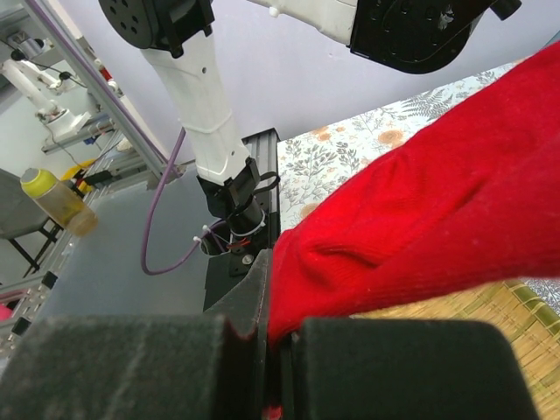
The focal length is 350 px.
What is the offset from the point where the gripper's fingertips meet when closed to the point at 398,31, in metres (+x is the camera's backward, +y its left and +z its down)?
(-0.046, -0.069, -0.124)

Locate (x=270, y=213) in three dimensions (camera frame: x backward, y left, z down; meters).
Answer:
(-0.614, 0.017, -0.001)

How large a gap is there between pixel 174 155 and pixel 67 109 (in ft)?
3.546

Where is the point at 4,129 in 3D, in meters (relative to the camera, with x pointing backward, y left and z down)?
(-2.242, 1.818, -0.560)

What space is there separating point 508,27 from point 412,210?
763mm

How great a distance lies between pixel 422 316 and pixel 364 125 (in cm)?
43.7

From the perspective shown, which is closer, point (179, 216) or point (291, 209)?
point (291, 209)

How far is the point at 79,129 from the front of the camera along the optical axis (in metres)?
1.258

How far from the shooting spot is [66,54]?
0.658 m

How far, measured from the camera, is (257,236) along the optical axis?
0.572 meters

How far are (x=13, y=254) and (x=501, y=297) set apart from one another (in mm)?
2540

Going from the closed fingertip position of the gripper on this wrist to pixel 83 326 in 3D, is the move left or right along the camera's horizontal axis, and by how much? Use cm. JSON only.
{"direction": "left", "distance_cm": 1.8}

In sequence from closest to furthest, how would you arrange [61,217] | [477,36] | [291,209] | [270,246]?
[270,246]
[291,209]
[477,36]
[61,217]

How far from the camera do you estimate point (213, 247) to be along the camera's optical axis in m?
0.604

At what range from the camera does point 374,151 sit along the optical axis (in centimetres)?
63.0

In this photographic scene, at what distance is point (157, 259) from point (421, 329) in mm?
660

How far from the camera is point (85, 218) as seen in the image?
0.820m

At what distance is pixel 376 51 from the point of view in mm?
213

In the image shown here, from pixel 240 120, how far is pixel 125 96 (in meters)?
0.257

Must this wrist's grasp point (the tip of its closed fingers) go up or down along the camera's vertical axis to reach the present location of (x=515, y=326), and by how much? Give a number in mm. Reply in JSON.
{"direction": "down", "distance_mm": 91}

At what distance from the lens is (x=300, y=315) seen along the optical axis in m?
0.079

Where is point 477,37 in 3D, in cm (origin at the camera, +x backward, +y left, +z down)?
(-67.6, -39.2, -35.1)

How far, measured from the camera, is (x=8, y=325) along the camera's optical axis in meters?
0.636

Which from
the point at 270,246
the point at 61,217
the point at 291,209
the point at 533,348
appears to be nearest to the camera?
the point at 533,348

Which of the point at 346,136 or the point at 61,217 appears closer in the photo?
the point at 346,136

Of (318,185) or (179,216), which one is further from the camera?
(179,216)

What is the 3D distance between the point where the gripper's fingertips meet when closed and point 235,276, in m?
0.404
